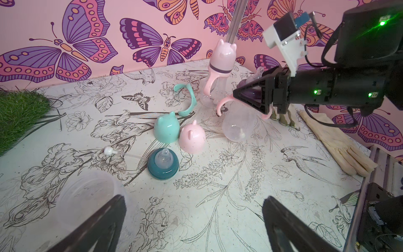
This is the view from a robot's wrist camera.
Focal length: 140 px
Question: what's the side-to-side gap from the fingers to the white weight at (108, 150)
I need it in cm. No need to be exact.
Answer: Probably 18 centimetres to the left.

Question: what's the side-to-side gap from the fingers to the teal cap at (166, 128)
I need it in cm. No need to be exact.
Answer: Probably 7 centimetres to the left.

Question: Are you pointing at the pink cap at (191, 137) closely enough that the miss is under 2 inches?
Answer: No

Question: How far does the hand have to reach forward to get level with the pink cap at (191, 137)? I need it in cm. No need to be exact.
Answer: Roughly 22 centimetres ahead of the tips.

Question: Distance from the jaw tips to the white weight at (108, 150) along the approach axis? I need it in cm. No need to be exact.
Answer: Looks like 18 centimetres.

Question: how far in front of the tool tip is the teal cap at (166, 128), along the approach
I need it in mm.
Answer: The teal cap at (166, 128) is 234 millimetres ahead.

